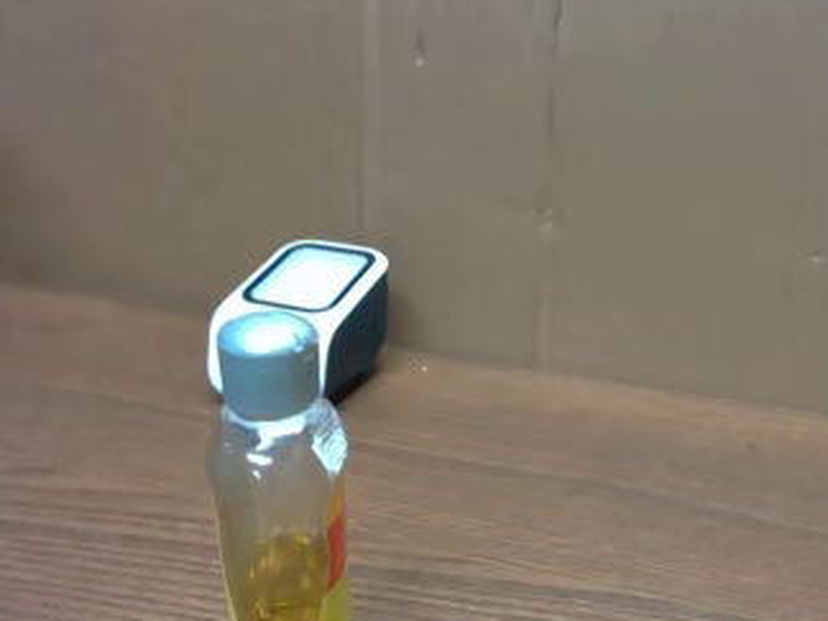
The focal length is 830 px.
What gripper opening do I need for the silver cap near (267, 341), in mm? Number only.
29
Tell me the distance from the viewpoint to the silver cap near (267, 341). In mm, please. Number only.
254
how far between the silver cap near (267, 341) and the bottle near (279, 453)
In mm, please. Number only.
36
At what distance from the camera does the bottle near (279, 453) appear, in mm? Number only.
263
